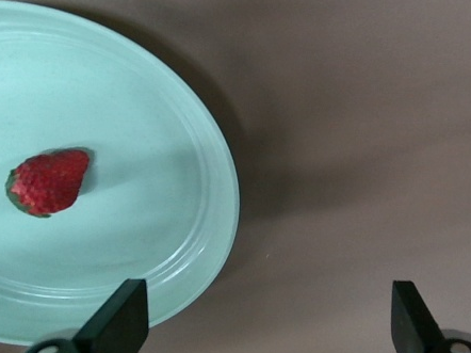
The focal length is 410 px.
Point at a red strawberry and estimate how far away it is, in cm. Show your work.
Position in the image: (44, 186)
Opposite edges: (38, 154), (63, 208)
Apparent size = √((63 − 38)² + (208 − 154)²) = 60 px
True size ≈ 3.0 cm
Depth = focal length × true size ÷ apparent size = 410 × 3.0 ÷ 60 = 20.5 cm
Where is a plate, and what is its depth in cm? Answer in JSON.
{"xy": [46, 79], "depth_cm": 20.1}
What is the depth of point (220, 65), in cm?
21.4
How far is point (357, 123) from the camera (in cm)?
23.7
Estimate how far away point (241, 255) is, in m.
0.27
